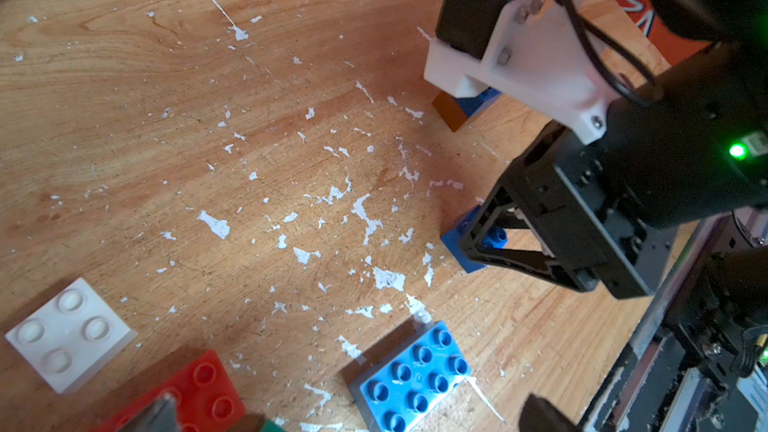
Query: As the camera sees it, how much left or right, up or down, and forward or back does the white brick at (70, 334) need to travel to get to the red brick at (206, 390)? [centimetres]
Result: 5.4 cm right, 2.7 cm down, 0.9 cm forward
Query: gripper right or left of the wide light blue brick at (411, 382)?
Result: left
